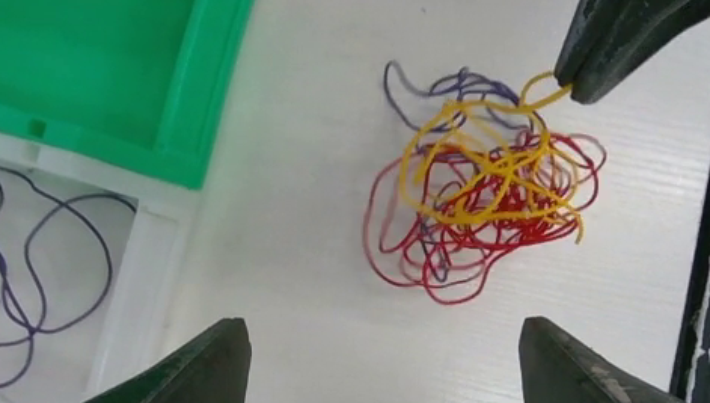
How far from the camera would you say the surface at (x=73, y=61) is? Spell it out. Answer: thirty-six centimetres
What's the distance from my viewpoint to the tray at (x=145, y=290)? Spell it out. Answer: thirty-one centimetres
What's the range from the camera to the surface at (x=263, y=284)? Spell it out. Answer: thirty-four centimetres
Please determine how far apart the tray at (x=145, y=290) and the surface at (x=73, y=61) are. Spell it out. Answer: thirteen centimetres
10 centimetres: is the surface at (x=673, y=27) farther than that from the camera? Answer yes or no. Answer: yes
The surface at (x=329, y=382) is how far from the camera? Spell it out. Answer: thirty-four centimetres
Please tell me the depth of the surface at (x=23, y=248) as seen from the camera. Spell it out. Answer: thirty-four centimetres
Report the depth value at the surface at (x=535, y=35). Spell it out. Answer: thirty-six centimetres
